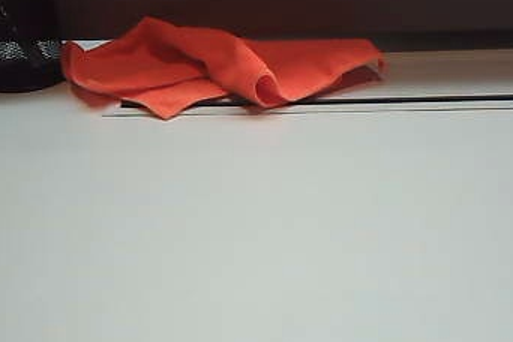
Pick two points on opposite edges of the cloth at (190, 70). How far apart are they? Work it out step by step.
True span: about 25.6 cm
Edge pixels: (61, 57), (330, 85)
Apparent span = sqrt((330 - 61)^2 + (85 - 57)^2) = 270 px
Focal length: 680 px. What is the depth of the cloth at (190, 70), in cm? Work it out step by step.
Depth = focal length * true span / apparent span = 680 * 25.6 / 270 = 64.5 cm
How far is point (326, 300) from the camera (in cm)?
35.4
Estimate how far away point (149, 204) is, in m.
0.448
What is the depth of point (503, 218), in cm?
41.4
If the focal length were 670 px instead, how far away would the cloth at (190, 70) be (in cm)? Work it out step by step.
Depth = focal length * true span / apparent span = 670 * 25.6 / 270 = 63.5 cm
